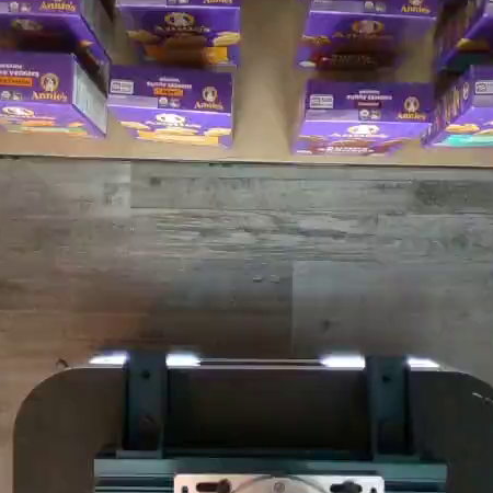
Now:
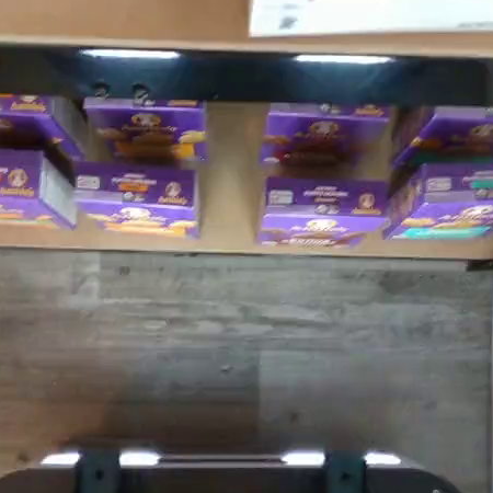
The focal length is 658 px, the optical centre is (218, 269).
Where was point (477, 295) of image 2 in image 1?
out of view
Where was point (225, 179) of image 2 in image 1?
[257, 84]
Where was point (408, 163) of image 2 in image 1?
[451, 66]
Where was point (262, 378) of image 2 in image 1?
[295, 288]
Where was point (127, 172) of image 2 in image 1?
[162, 76]
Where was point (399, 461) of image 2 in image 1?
[437, 366]
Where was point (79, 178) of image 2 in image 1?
[113, 82]
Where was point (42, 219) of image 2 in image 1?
[73, 126]
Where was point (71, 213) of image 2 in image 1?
[101, 120]
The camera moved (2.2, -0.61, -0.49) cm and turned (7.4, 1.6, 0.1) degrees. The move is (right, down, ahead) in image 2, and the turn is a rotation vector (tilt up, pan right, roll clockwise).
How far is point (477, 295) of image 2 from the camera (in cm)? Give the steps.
Same point in image 1: out of view, so can't triangulate
Depth ≈ 100.4 cm
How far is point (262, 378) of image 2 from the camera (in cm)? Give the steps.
Same point in image 1: (295, 288)
Lens distortion: small
Corrected for the turn = (295, 288) rotated by (-7.4, -1.6, -0.1) degrees = (277, 374)
Shift in x = 277 − 262 = 15 px
Pixels from centre = 277 − 218 = 59 px
Depth = (focal length × move right − pixels from centre × move ahead) ÷ shift = (658 × 2.2 − 59 × (-0.49)) ÷ 15 = (1447.6 − (-28.91)) ÷ 15 = 1476.51 ÷ 15 = 98.4 cm
